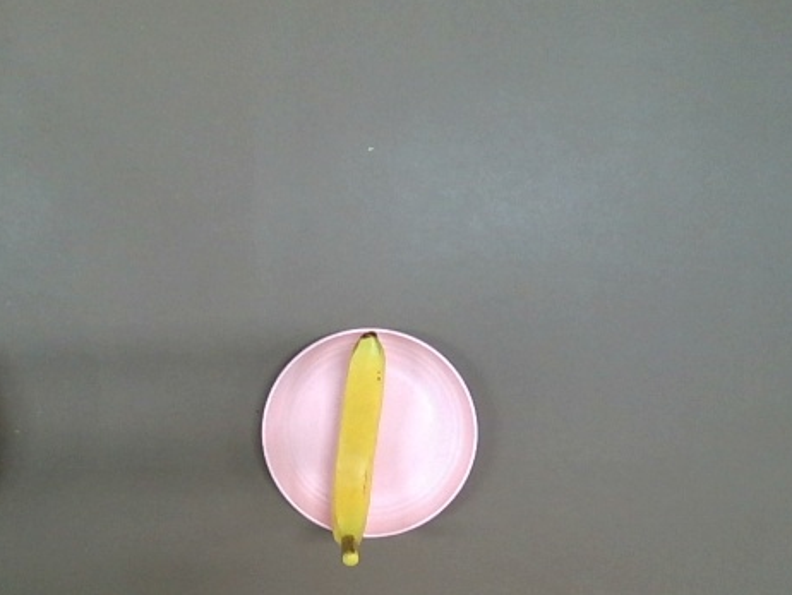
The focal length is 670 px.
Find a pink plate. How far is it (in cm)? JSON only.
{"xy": [426, 429], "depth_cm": 62.3}
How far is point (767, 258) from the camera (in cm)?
60.3
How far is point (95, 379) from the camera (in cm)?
62.5
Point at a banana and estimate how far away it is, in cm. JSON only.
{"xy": [357, 438], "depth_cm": 59.7}
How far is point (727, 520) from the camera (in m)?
0.648
